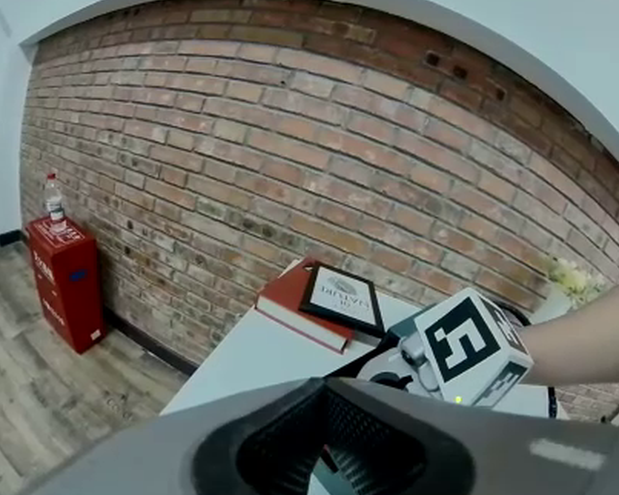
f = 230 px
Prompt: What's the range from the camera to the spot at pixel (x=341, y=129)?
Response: 56.6 cm or so.

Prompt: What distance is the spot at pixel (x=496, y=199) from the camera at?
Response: Approximately 51.4 cm.

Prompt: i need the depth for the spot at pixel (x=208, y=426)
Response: Depth: 5.8 cm.

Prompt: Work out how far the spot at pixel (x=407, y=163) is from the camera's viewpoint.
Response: Roughly 55.0 cm from the viewpoint.

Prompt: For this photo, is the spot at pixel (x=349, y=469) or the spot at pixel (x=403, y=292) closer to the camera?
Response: The nearer one is the spot at pixel (x=349, y=469).

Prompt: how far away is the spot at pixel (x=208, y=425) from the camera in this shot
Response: Looks like 5.8 cm.

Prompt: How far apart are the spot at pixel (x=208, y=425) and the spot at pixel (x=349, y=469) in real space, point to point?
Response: Around 6.1 cm, point to point.

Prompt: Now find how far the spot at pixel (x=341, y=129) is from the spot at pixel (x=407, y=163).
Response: Somewhere around 18.8 cm.

